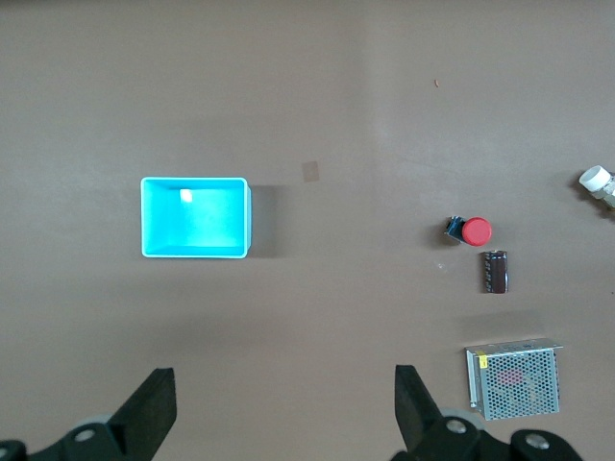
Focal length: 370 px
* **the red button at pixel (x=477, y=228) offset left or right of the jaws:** right: 22.7 centimeters
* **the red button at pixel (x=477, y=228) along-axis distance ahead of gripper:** 32.5 centimeters
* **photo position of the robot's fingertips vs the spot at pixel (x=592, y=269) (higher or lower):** lower
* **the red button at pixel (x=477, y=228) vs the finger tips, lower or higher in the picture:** higher
